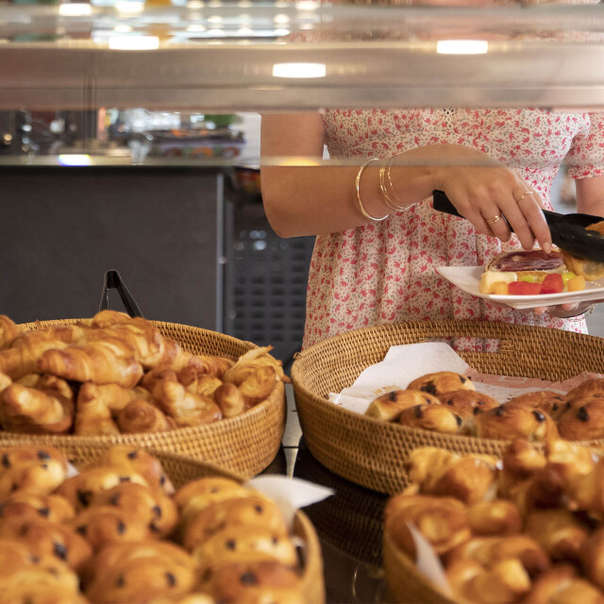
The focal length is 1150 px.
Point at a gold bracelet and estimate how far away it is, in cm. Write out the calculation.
Pixel: (359, 193)
Endpoints: (362, 164), (371, 220)
Size in pixels = √((371 − 362)² + (220 − 164)²) = 57 px
Physical size ≈ 7.2 cm
Distance = focal length × physical size ÷ size in pixels = 1150 × 7.2 ÷ 57 = 145.3 cm
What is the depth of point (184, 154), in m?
1.043
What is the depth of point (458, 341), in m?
1.552
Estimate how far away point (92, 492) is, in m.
0.910
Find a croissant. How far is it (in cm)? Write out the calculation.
Pixel: (93, 363)
Endpoints: (38, 360), (142, 367)
Size in pixels = √((142 − 38)² + (367 − 360)²) = 104 px
Physical size ≈ 9.9 cm
Distance = focal length × physical size ÷ size in pixels = 1150 × 9.9 ÷ 104 = 109.5 cm
